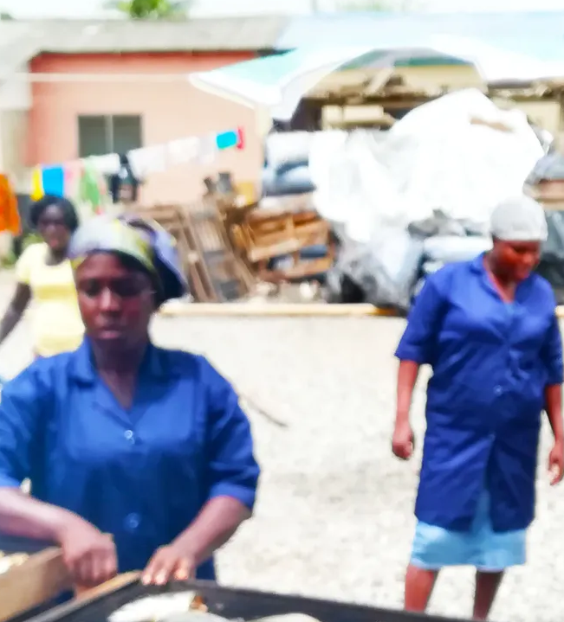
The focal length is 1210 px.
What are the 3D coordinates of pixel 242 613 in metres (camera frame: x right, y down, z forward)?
(-0.10, 0.72, 2.84)

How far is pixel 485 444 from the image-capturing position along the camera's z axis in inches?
190

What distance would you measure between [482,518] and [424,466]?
1.05 ft

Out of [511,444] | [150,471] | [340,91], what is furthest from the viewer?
[340,91]

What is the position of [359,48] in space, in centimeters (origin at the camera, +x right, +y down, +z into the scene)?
(62, -207, 989)

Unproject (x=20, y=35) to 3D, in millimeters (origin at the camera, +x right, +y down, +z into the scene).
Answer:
(-5347, -5634, 26319)

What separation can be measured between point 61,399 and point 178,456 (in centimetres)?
36

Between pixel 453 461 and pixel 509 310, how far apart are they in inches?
25.7

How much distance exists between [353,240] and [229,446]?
36.2 ft

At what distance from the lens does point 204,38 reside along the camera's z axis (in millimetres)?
25474

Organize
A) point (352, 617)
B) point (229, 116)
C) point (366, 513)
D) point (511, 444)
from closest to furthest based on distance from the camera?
point (352, 617)
point (511, 444)
point (366, 513)
point (229, 116)

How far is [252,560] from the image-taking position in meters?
6.95

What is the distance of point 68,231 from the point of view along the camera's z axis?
6973mm

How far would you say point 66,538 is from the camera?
3.17 metres

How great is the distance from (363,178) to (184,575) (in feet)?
38.0

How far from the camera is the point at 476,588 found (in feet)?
17.1

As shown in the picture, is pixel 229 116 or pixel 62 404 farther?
pixel 229 116

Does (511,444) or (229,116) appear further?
(229,116)

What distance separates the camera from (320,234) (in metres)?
16.1

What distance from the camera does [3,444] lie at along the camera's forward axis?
339cm

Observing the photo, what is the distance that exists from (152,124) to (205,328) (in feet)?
31.1

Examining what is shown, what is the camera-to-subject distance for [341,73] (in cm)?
1691
